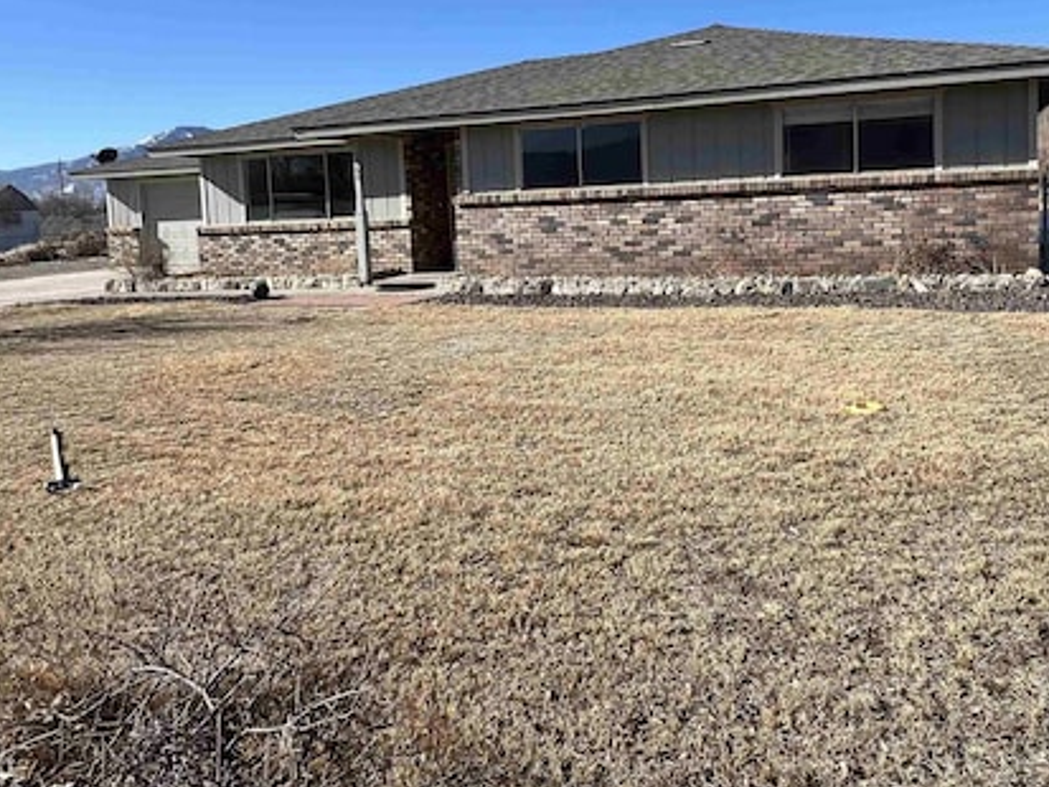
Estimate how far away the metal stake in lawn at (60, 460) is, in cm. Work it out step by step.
Opposite edges: (58, 427), (58, 493)
Actual span ~ 37.7 cm
Apparent span = 493 - 427 = 66 px
Focal length ~ 880 px
Depth = focal length * actual span / apparent span = 880 * 37.7 / 66 = 502.7 cm
